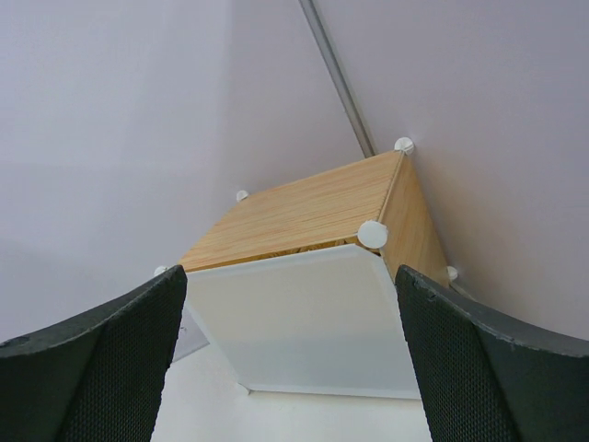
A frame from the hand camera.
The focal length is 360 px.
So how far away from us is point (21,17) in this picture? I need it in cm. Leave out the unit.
69.0
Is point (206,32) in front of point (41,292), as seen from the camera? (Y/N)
Y.
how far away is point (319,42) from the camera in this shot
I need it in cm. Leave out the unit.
78.6
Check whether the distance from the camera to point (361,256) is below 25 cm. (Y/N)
N.
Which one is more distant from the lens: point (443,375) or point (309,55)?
point (309,55)
